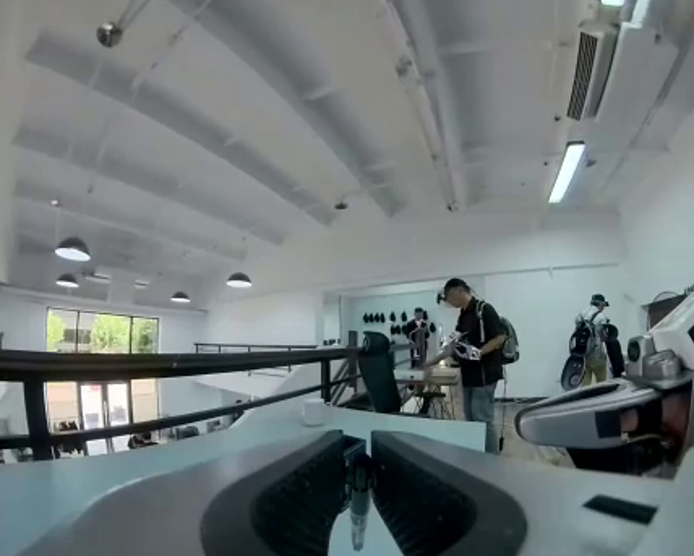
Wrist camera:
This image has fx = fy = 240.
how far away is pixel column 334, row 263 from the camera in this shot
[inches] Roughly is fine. It's about 224 inches away.
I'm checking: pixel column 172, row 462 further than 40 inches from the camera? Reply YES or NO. NO.
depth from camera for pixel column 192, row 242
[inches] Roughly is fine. 211 inches, roughly.
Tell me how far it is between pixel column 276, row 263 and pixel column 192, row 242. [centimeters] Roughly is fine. It comes to 217 centimeters.
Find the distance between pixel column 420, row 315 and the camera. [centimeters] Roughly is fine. 523 centimeters from the camera.
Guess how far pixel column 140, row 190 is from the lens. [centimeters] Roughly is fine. Somewhere near 353 centimeters.
